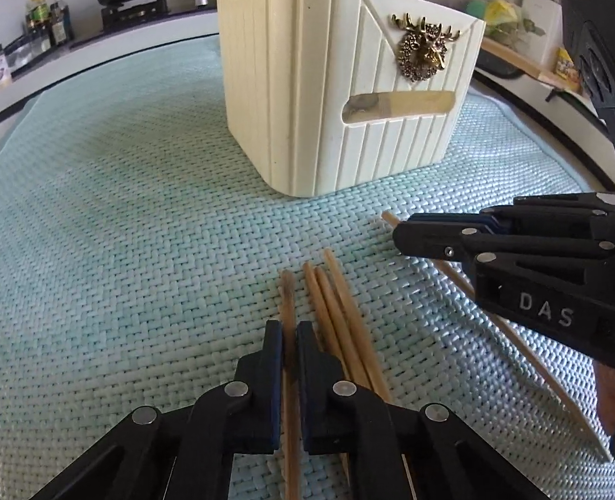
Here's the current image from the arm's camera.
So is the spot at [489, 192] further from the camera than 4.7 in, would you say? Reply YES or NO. YES
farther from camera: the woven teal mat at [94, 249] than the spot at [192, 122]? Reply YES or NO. NO
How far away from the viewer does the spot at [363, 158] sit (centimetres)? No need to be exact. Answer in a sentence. Measured from the camera, the spot at [363, 158] is 17 cm away.
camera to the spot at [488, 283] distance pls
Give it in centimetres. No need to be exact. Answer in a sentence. Measured from the camera, the spot at [488, 283] is 8 cm away.
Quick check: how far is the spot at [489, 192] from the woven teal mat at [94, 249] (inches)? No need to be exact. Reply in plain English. Straight-line distance, the spot at [489, 192] to the woven teal mat at [94, 249]: 11 in.
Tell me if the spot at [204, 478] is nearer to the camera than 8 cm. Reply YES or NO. YES
